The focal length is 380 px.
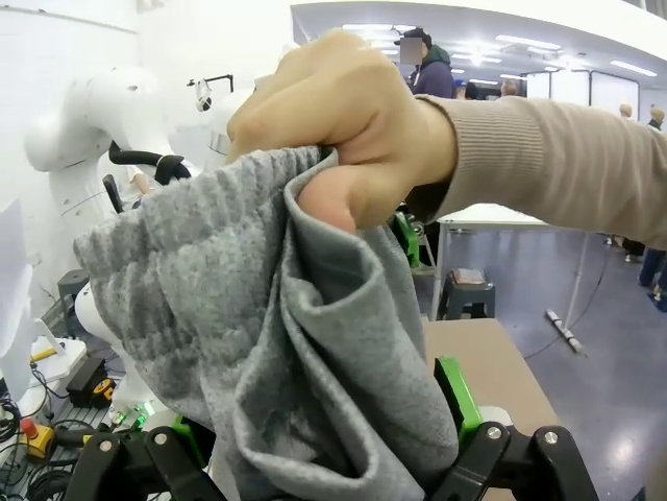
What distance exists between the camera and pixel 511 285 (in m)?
2.85

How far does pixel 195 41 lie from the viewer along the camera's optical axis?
10.663 feet

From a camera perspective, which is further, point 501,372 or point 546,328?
point 546,328

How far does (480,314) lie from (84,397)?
201.3 cm

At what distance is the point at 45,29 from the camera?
187.0cm

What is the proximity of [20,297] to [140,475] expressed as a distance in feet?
3.39

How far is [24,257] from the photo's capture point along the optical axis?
2.986 feet

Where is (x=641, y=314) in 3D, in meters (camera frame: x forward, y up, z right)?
(2.185, -0.386, 2.345)

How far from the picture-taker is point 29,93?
1907 millimetres

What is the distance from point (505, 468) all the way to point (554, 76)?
20.180ft

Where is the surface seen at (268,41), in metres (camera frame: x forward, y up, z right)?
(3.306, 2.218, -0.646)

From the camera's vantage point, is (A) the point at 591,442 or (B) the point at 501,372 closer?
(B) the point at 501,372

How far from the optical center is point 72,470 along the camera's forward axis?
602 mm

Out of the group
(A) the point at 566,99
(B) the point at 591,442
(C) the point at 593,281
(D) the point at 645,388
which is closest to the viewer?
(B) the point at 591,442

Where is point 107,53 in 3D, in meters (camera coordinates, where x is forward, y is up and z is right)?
(2.738, 1.980, -2.125)

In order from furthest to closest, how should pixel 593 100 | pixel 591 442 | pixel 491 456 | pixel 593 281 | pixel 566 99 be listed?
1. pixel 566 99
2. pixel 593 100
3. pixel 593 281
4. pixel 591 442
5. pixel 491 456

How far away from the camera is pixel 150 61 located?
3276 millimetres

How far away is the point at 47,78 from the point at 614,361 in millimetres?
4400

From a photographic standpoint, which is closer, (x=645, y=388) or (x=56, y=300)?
(x=645, y=388)

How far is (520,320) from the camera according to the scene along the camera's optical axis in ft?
7.75

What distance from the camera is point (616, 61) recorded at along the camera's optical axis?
3647mm

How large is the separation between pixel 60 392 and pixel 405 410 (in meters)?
1.06

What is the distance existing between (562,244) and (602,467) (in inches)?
113.81
